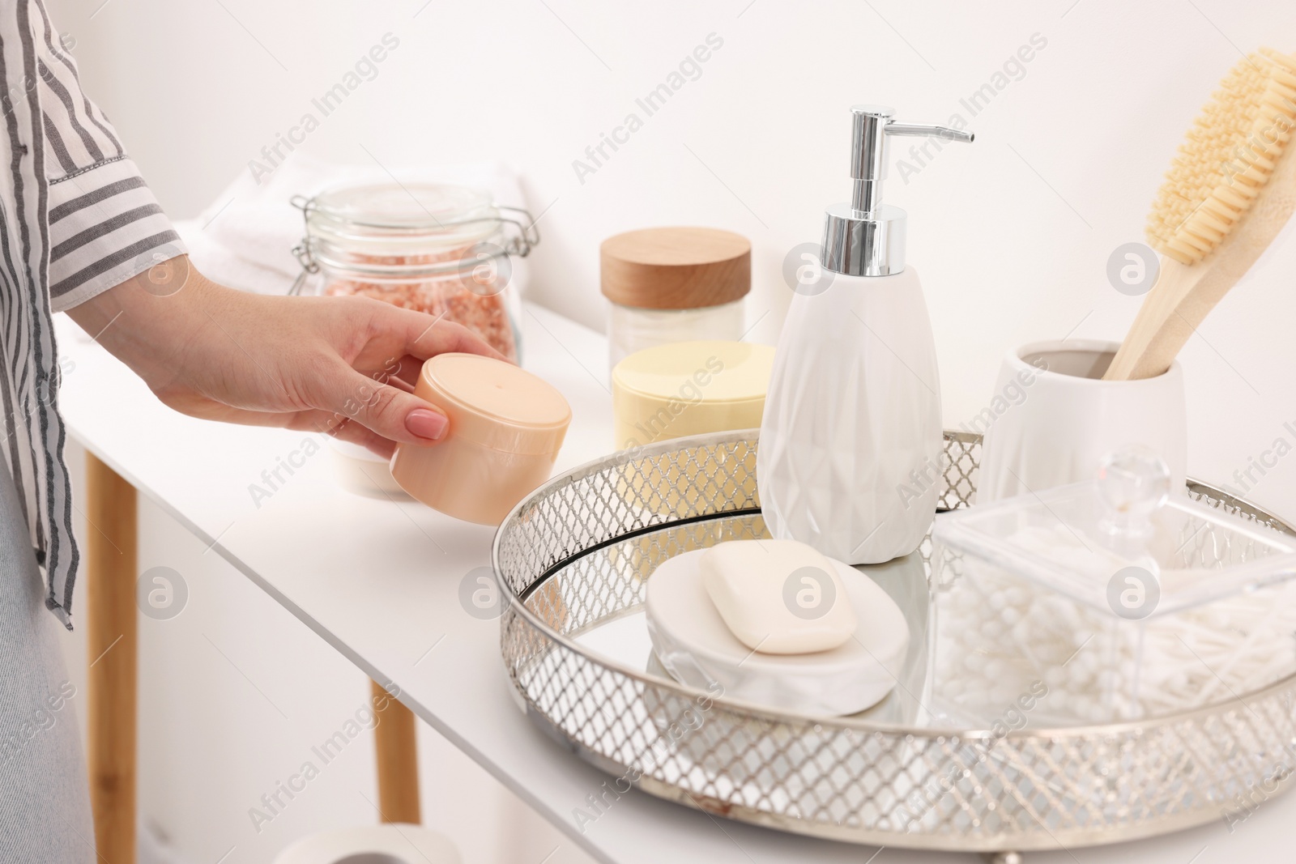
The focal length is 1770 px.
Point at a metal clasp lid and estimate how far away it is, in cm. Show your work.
Position in the image: (425, 271)
Endpoints: (293, 253), (539, 237)
Apparent size = √((539 − 293)² + (253 − 237)²) = 247 px
True size ≈ 13.7 cm
Depth = focal length × true size / apparent size = 1770 × 13.7 / 247 = 98.2 cm
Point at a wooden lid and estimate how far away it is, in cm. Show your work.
Position in the image: (675, 267)
Endpoints: (600, 270), (751, 266)
Apparent size = √((751 − 600)² + (270 − 266)²) = 151 px
True size ≈ 7.8 cm
Depth = focal length × true size / apparent size = 1770 × 7.8 / 151 = 91.4 cm
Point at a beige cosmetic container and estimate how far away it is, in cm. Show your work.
Position in the image: (483, 438)
Endpoints: (437, 509), (526, 372)
Apparent size = √((526 − 437)² + (509 − 372)²) = 163 px
True size ≈ 7.3 cm
Depth = focal length × true size / apparent size = 1770 × 7.3 / 163 = 79.3 cm
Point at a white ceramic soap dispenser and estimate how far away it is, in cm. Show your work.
Position in the image: (854, 381)
Endpoints: (842, 559), (878, 105)
Apparent size = √((878 − 842)² + (559 − 105)²) = 455 px
True size ≈ 18.3 cm
Depth = focal length × true size / apparent size = 1770 × 18.3 / 455 = 71.2 cm
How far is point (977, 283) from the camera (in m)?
0.819
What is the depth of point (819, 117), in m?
0.873
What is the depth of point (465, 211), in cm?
95.3
